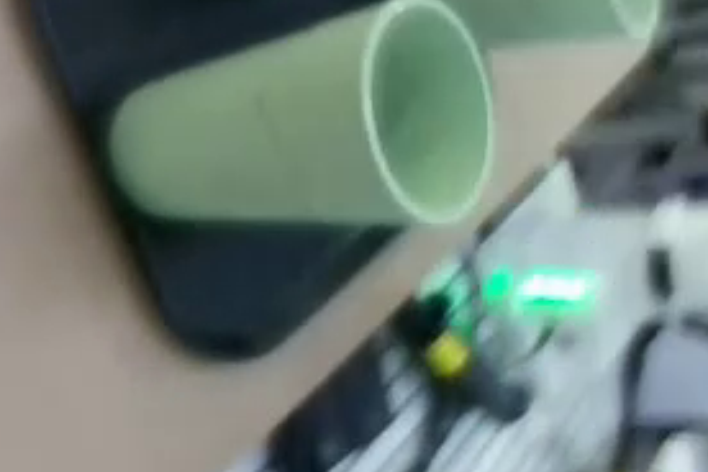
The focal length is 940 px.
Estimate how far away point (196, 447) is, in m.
0.453
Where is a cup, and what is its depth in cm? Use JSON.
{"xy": [355, 121], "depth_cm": 32.2}
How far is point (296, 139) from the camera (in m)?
0.344
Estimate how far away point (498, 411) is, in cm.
87.0
